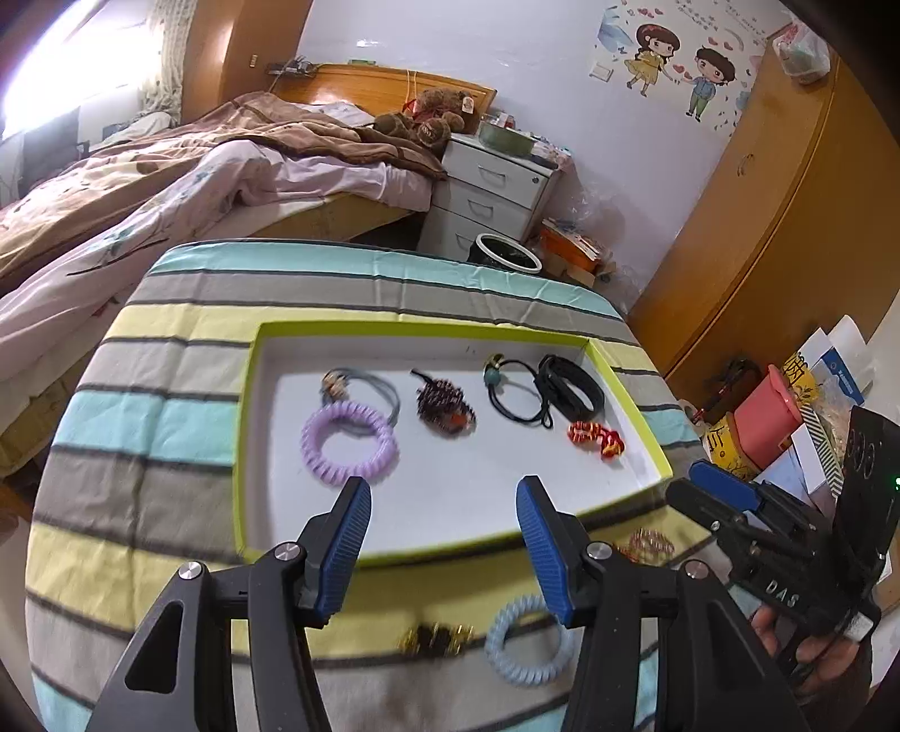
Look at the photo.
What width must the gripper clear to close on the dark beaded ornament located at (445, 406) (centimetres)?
3.1 cm, roughly.
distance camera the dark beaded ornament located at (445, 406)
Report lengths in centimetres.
21.8 cm from the camera.
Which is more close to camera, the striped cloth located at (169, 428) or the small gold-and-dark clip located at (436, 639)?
the small gold-and-dark clip
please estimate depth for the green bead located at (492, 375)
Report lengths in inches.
Maybe 10.3 in.
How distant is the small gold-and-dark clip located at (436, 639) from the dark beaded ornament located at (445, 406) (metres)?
Estimated: 0.137 m.
